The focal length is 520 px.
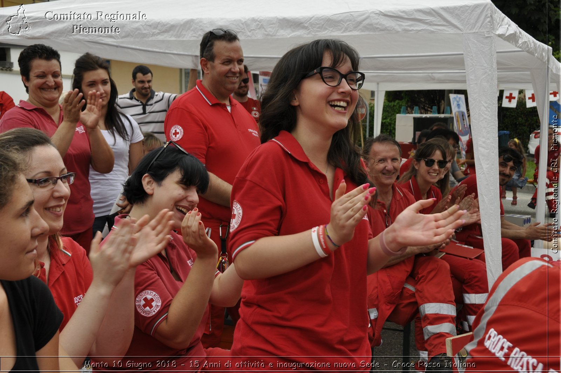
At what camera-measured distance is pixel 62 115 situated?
391 centimetres

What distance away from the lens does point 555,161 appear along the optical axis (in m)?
5.90

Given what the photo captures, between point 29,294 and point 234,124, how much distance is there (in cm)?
223

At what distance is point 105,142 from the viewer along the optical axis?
3.77 metres

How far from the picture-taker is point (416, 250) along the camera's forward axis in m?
3.75

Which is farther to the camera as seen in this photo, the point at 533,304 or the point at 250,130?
the point at 250,130

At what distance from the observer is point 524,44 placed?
4363mm

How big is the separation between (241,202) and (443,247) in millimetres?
2673

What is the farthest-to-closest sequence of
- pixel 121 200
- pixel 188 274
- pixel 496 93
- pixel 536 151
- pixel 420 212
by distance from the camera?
1. pixel 536 151
2. pixel 420 212
3. pixel 496 93
4. pixel 121 200
5. pixel 188 274

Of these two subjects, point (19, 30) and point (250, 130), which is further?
point (19, 30)

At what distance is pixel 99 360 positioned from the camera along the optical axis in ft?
6.32

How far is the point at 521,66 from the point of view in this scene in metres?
5.88

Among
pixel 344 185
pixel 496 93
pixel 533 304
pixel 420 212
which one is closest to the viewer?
pixel 533 304

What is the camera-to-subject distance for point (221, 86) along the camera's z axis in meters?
3.61

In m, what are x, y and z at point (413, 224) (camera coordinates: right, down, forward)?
(0.45, 0.13, 1.76)

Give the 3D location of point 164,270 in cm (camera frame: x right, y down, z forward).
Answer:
(-49, 35, 216)

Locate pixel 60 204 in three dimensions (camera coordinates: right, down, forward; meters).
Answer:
(-0.86, 0.07, 2.01)

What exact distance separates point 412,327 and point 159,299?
12.0 feet

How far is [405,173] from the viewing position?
16.1 feet

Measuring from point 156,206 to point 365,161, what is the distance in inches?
88.9

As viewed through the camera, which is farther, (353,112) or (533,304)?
(353,112)

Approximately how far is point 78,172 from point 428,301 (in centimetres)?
265

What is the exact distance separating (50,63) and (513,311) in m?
3.65
